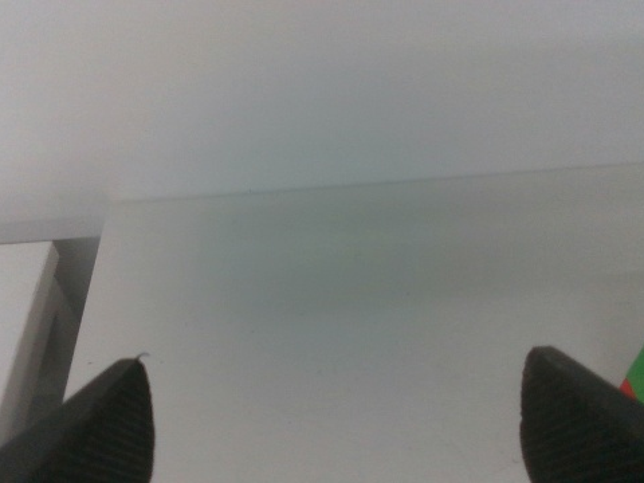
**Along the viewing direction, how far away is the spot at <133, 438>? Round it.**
Its depth is about 11 centimeters.

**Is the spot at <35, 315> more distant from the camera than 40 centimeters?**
Yes

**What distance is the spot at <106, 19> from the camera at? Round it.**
58 centimeters or so.

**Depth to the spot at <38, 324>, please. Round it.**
Depth: 62 centimeters.

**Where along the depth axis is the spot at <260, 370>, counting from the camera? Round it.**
That's 57 centimeters.

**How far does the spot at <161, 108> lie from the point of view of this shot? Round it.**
The spot at <161, 108> sits about 65 centimeters away.

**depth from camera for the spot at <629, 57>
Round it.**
It's about 64 centimeters away.

